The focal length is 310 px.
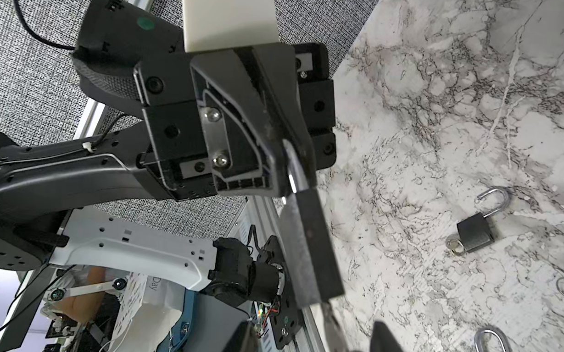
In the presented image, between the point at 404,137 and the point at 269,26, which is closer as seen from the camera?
the point at 269,26

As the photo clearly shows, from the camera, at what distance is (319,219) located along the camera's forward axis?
87 millimetres

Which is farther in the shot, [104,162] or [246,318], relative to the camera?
[246,318]

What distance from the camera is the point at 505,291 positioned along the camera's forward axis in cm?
27.0

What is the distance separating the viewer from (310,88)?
0.17 meters

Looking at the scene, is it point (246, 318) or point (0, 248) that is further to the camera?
point (246, 318)

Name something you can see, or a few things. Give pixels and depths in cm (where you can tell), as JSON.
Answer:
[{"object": "black padlock", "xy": [313, 246], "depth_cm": 8.4}, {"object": "key", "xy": [334, 333]}]

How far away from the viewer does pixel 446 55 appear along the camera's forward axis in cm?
41.9

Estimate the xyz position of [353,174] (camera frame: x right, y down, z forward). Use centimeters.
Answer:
(12.3, -0.3, 50.9)

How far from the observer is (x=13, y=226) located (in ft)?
1.17

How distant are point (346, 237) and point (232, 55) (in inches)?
15.07

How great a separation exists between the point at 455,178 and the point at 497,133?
0.07m

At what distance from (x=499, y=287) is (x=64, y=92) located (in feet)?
2.52

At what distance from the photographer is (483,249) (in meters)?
0.30

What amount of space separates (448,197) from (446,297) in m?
0.11

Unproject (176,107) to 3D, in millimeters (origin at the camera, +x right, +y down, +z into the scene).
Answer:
(-50, -32, 155)

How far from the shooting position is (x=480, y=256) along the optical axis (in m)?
0.30

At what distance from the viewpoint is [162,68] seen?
0.14 metres
